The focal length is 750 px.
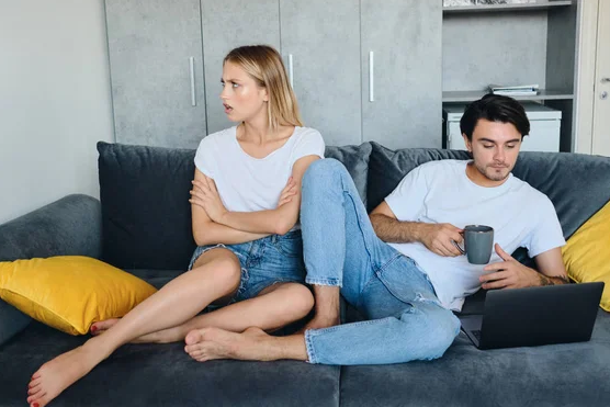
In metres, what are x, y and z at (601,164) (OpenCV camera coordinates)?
(0.96, -0.13, 2.45)

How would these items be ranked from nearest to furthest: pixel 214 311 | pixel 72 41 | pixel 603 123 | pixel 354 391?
pixel 354 391, pixel 214 311, pixel 72 41, pixel 603 123

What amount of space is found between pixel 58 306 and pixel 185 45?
7.82ft

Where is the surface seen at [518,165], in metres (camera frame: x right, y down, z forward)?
(0.70, -0.13, 2.48)

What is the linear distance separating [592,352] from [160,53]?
2938 mm

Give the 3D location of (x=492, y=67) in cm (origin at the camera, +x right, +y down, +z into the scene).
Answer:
(116, -85, 468)

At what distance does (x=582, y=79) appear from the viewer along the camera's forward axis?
4127mm

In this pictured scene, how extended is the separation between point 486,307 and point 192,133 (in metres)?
2.68

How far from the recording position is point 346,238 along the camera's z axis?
2.19 m

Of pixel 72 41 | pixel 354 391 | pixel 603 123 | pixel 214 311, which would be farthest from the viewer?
pixel 603 123

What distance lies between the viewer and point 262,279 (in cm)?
227

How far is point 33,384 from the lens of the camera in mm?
1781

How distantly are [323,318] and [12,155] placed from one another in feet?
4.46

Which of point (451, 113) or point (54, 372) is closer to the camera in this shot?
point (54, 372)

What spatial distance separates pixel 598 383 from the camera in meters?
1.77

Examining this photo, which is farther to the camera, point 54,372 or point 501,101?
point 501,101

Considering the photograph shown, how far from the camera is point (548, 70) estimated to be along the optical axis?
4.62m

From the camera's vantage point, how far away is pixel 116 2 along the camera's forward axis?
4.06m

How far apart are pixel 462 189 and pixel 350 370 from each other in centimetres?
75

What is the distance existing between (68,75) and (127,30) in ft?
2.69

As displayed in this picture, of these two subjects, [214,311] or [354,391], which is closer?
[354,391]

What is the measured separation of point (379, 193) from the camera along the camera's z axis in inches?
98.6

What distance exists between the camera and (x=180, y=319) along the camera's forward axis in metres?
2.02
